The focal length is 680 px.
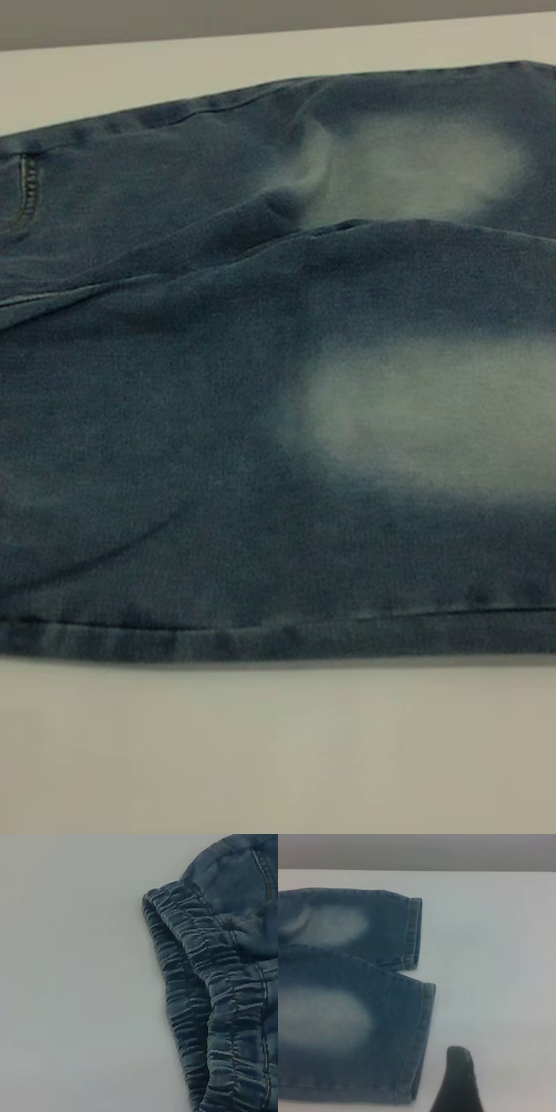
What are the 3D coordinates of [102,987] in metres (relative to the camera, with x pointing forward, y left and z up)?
(0.556, 0.030, -0.012)

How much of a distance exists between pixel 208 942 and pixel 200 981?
3.6cm

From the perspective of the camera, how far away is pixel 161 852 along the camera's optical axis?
659 millimetres

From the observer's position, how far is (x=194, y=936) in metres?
0.554

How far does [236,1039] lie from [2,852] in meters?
0.318

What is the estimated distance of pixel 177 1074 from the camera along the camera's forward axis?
1.639ft

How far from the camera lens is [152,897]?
0.599 metres

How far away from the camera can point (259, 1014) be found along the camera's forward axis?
0.504 meters

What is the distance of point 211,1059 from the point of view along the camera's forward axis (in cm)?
47.8

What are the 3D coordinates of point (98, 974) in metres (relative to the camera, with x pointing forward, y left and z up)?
(0.566, 0.034, -0.001)

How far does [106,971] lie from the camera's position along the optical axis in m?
0.567

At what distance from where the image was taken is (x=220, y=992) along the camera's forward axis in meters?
0.510

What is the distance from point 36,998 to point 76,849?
7.24 inches

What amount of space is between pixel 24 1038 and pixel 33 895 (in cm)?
15.9

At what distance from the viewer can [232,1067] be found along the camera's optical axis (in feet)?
1.549

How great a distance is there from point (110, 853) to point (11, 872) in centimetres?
9.5

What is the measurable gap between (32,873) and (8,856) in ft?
0.115

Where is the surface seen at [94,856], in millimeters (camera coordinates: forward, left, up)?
(661, 42, 111)
